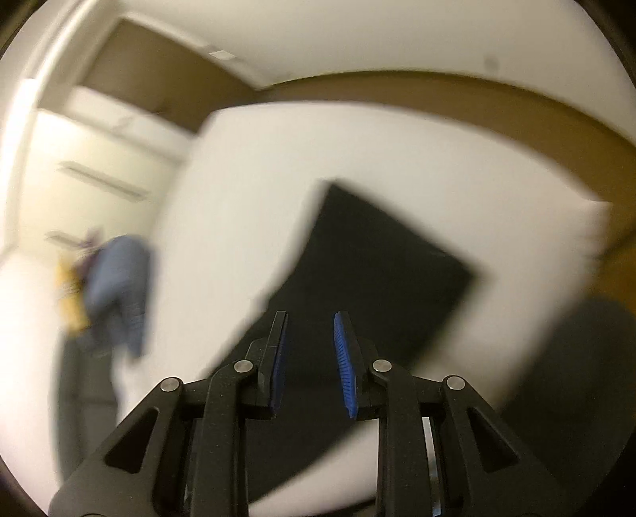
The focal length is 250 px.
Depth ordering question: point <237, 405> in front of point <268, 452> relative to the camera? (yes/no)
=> yes
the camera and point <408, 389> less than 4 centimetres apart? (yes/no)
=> no
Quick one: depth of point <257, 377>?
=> 7.8 centimetres
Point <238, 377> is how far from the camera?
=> 7.3 centimetres
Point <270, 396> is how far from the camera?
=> 6.9 centimetres
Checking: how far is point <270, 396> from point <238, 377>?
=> 1.3 centimetres
